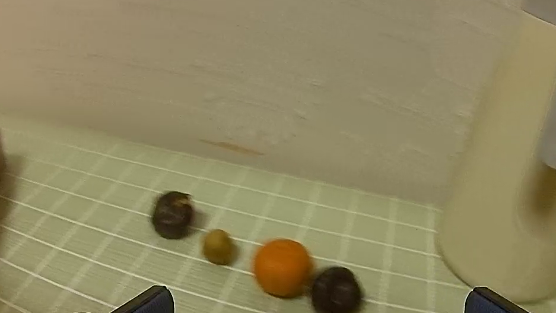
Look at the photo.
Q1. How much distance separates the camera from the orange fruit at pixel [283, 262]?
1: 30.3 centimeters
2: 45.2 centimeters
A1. 1

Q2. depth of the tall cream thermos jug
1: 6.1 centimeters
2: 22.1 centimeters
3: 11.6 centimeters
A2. 2

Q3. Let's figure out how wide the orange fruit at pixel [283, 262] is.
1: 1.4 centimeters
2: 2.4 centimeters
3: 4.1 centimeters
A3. 3

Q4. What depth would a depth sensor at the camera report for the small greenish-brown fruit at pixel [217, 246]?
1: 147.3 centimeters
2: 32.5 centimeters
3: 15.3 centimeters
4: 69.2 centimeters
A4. 2

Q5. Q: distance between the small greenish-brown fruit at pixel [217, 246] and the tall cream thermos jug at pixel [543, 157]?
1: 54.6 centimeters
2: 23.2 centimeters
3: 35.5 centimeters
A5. 2

